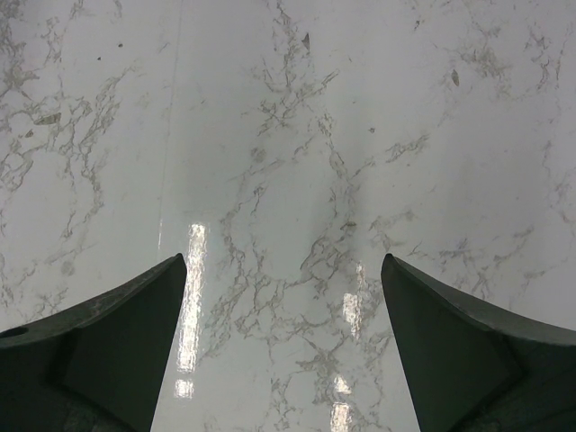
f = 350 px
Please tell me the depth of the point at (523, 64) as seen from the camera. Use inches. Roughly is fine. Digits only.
11
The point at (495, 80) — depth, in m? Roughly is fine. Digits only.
0.28
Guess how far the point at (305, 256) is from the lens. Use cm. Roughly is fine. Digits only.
29
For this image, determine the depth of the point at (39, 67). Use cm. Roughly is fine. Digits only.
31
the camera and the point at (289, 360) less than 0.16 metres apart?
No
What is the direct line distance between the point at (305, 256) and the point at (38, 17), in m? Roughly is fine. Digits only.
0.32
